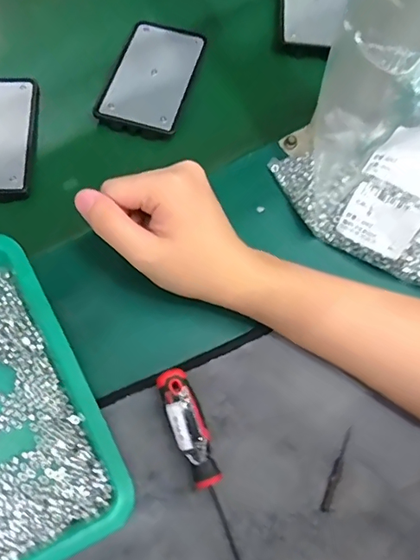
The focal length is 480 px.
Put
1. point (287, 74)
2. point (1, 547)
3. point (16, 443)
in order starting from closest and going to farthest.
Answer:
point (1, 547) < point (16, 443) < point (287, 74)

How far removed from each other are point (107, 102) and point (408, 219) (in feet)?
0.847

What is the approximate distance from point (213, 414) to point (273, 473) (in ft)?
0.185

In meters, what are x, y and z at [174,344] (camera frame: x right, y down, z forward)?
(-0.026, 0.047, 0.344)

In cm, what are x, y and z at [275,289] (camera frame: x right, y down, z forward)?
(4.2, 0.7, 32.4)

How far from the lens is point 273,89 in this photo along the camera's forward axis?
0.452 meters

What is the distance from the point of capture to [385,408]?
0.346m

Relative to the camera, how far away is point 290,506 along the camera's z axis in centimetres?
31.4

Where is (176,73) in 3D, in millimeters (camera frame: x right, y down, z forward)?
(-31, -180, 450)

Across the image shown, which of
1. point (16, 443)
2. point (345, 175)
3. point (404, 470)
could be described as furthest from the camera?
point (345, 175)

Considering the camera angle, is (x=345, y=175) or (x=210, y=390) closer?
(x=210, y=390)

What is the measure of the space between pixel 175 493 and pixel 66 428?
0.273ft

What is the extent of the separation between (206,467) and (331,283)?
0.148m

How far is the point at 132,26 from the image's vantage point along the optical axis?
474 millimetres

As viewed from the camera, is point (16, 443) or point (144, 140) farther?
point (144, 140)

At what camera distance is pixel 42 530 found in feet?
0.912

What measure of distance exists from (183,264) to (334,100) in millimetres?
159

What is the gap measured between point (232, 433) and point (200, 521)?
62mm

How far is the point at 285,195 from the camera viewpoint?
1.325 feet

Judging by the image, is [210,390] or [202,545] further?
[210,390]

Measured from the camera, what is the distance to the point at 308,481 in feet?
1.055

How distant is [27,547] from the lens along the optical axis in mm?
273

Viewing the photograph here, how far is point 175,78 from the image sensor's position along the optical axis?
1.471ft
